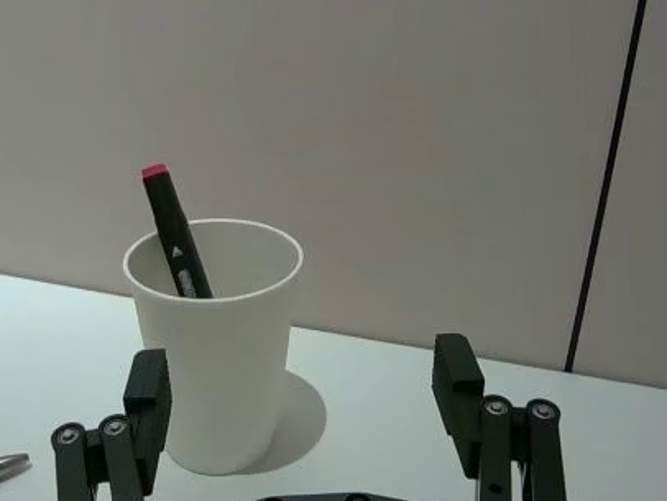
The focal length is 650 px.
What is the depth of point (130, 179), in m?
0.462
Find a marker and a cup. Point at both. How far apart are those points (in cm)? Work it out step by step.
Marker: pixel (174, 229), depth ≈ 33.5 cm
Cup: pixel (225, 344), depth ≈ 29.0 cm
Offset across the image ≈ 5.7 cm
Depth offset = 33.5 - 29.0 = 4.5 cm
Total distance = sqrt(offset across the image^2 + depth offset^2) = sqrt(5.7^2 + 4.5^2) = 7.3 cm
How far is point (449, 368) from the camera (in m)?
0.151
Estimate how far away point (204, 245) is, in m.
0.350
